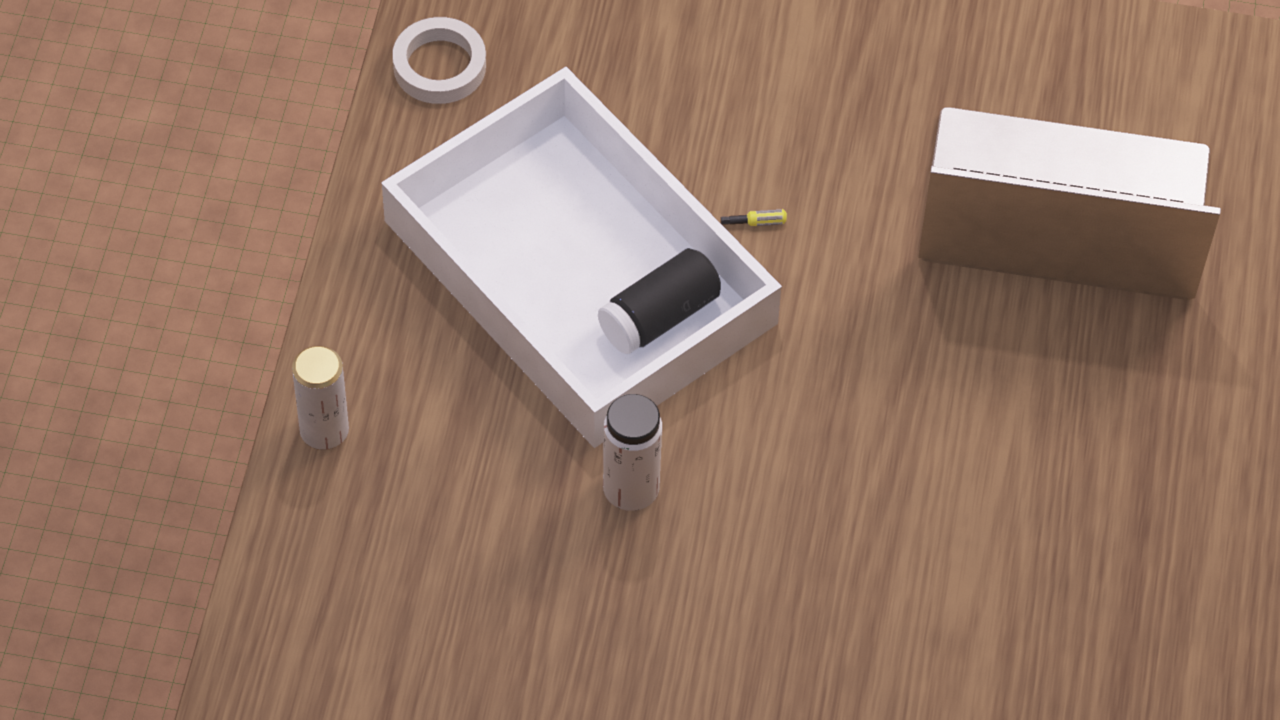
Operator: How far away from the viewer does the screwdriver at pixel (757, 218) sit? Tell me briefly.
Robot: Roughly 4.0 m.
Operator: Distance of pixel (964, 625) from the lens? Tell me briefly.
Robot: I'd estimate 3.7 m.
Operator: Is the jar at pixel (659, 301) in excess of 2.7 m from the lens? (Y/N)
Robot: Y
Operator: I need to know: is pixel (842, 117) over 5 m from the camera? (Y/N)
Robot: N
